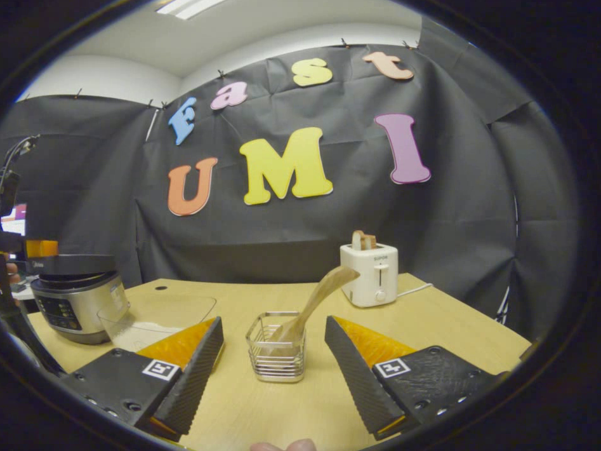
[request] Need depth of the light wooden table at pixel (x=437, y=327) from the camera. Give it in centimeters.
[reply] approx. 31.6 cm
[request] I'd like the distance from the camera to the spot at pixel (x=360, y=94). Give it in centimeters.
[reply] approx. 67.4 cm
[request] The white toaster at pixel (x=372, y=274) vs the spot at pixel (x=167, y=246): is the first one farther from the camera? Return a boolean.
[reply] false
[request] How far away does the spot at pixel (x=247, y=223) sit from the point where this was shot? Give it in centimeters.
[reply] approx. 80.7 cm
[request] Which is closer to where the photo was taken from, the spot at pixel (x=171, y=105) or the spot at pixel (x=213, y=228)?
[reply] the spot at pixel (x=213, y=228)
